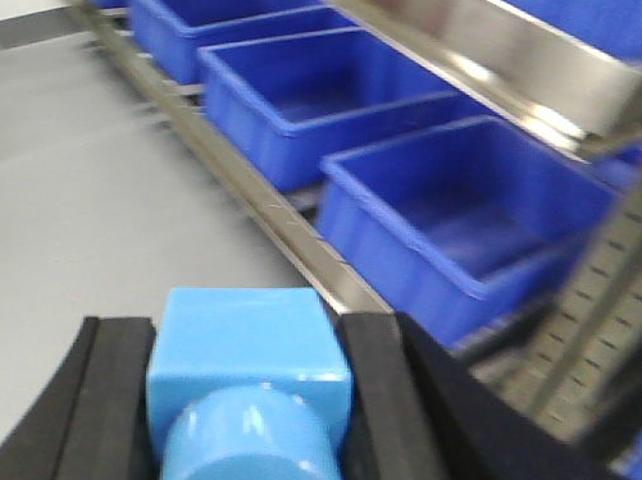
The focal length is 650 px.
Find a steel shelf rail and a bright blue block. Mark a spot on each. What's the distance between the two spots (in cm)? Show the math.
Steel shelf rail: at (313, 256), depth ≈ 106.5 cm
Bright blue block: at (236, 336), depth ≈ 10.7 cm
Offset across the image ≈ 14.7 cm
Depth offset = 106.5 − 10.7 = 95.8 cm
Total distance = √(offset across the image² + depth offset²) = √(14.7² + 95.8²) = 96.9 cm
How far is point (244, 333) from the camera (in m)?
0.11
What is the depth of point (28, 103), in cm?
215.7
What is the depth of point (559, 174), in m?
1.05
